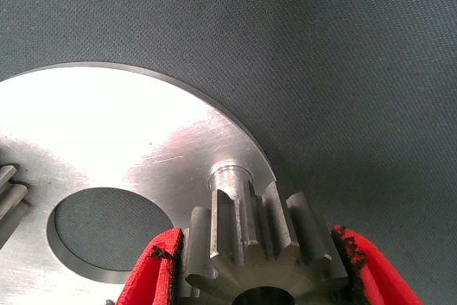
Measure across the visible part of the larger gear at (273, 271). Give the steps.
True size ≈ 3.6 cm
Edges: (184, 263), (347, 279)
Apparent size = √((347 - 184)² + (279 - 263)²) = 164 px
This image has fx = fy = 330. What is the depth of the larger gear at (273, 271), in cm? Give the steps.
Depth = focal length · true size / apparent size = 330 · 3.6 / 164 = 7.2 cm
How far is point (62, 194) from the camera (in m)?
0.123
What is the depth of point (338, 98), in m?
0.120
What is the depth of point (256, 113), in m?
0.121
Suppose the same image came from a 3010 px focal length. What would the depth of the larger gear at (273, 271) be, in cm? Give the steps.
Depth = focal length · true size / apparent size = 3010 · 3.6 / 164 = 66.1 cm
